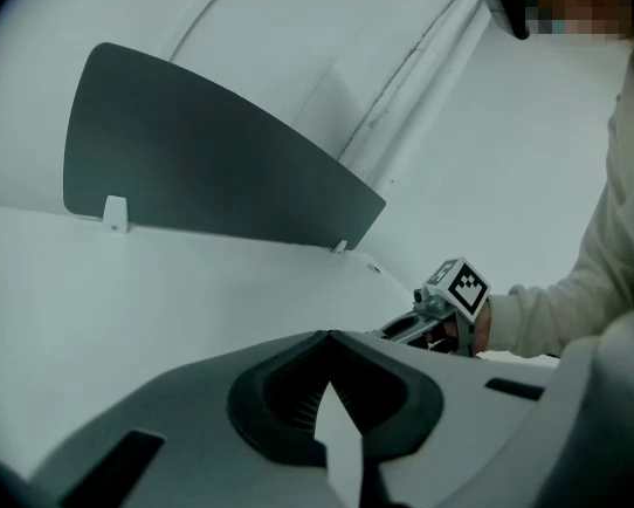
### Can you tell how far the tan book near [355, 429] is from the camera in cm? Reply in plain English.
I'd need a view that shows the tan book, and this one doesn't.

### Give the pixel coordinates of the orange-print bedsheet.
No orange-print bedsheet in view, so I can't say.

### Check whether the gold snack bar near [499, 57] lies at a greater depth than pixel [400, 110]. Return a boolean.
I can't spot any gold snack bar.

